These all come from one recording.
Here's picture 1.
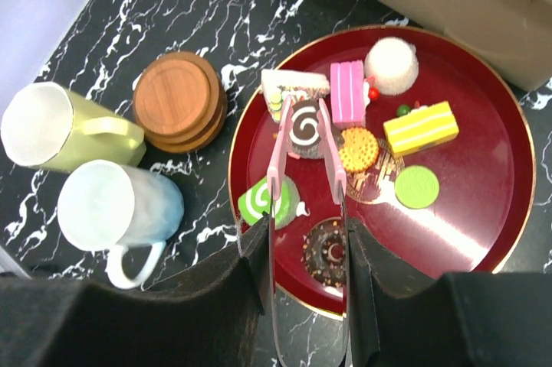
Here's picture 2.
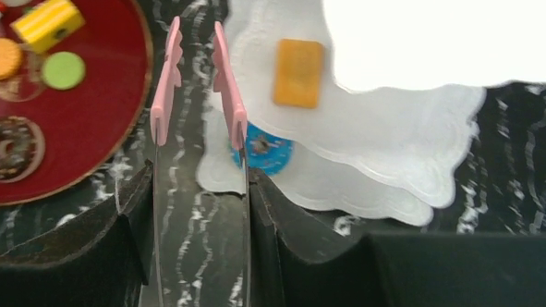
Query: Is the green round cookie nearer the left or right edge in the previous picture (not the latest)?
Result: right
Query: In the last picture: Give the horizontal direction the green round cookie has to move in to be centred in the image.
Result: right
